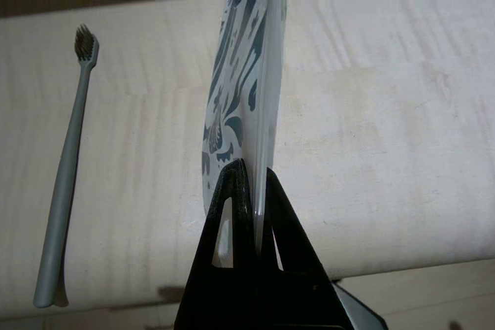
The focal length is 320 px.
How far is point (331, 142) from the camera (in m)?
0.202
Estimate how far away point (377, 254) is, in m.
0.191
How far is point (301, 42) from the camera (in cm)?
22.2
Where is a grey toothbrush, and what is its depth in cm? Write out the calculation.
Pixel: (64, 182)
Edge pixels: (45, 307), (89, 30)
Apparent size = sqrt((89 - 45)**2 + (307 - 30)**2) = 280 px
Physical size ~ 17.7 cm
Depth = focal length * physical size / apparent size = 320 * 17.7 / 280 = 20.2 cm
